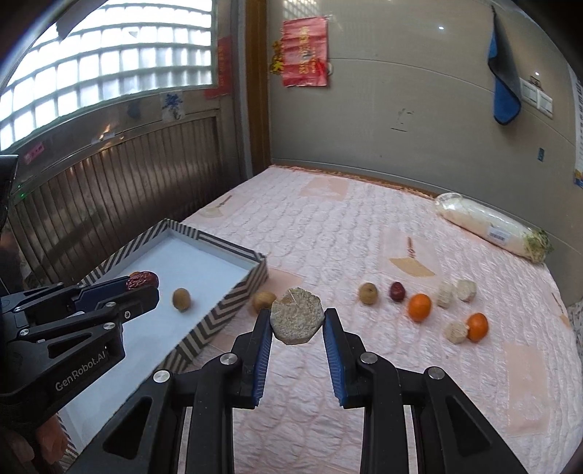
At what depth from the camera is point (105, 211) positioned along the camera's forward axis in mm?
349

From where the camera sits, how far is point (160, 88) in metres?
0.350

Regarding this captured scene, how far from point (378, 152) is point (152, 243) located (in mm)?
695

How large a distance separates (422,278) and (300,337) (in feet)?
0.824

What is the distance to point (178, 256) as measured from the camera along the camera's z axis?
0.320 meters

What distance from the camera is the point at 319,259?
31.5 centimetres

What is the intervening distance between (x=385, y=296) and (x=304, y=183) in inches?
15.15

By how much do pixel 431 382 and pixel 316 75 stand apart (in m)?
0.816

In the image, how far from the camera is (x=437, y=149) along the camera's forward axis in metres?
0.547

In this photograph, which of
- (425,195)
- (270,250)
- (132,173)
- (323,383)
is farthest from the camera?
(425,195)

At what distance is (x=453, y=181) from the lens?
1.891 feet

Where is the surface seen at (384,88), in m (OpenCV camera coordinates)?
(0.287, -0.532, 0.505)

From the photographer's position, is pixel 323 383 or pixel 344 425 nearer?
pixel 344 425

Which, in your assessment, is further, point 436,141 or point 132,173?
point 436,141

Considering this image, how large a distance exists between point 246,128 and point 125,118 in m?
0.439

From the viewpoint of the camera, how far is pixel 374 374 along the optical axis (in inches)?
2.73

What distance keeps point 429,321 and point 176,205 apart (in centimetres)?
61.9

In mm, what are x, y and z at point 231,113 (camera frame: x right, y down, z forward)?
(-202, -478, 604)

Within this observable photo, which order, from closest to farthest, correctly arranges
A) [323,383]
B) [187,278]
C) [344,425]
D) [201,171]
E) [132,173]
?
1. [344,425]
2. [323,383]
3. [187,278]
4. [132,173]
5. [201,171]

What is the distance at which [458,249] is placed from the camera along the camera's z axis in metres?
0.336

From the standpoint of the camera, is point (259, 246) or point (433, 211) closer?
point (259, 246)

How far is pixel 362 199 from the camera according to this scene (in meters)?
0.474

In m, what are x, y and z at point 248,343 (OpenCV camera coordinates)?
(-0.019, 0.036, 0.091)
